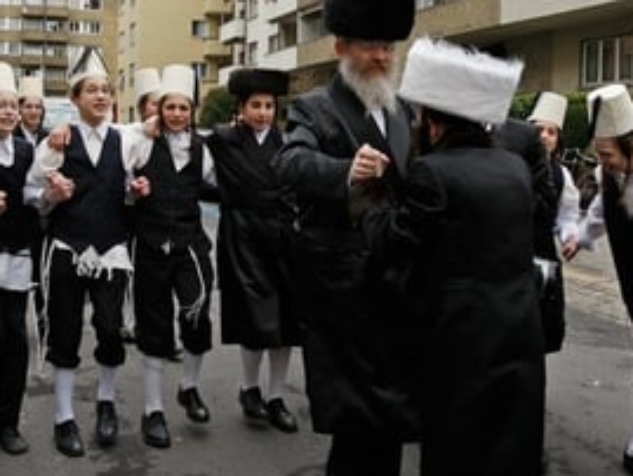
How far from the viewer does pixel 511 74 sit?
141 inches

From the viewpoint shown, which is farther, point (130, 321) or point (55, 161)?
point (130, 321)

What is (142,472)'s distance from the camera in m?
4.93

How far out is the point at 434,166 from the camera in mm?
3394

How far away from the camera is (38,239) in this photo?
5613mm

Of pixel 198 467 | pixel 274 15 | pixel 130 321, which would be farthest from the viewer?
pixel 274 15

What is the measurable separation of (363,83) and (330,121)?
249mm

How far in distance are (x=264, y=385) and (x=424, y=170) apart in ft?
12.3

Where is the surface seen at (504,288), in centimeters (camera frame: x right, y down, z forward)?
(65, 17, 337)

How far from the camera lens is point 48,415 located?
5.84 metres

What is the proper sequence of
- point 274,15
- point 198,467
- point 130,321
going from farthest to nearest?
point 274,15 > point 130,321 > point 198,467

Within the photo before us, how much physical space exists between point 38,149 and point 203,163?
1219 mm

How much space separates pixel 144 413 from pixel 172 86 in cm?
229

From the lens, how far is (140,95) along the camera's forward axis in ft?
23.6

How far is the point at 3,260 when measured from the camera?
5036mm

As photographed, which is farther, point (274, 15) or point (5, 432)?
point (274, 15)

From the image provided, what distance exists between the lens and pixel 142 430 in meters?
5.64

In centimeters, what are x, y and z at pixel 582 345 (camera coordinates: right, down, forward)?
(232, 94, 864)

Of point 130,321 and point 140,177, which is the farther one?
point 130,321

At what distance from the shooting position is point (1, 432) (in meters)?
5.16

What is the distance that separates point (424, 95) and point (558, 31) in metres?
26.3

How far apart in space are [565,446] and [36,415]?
133 inches

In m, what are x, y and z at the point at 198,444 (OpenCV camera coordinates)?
(-0.74, 1.27, 5.49)
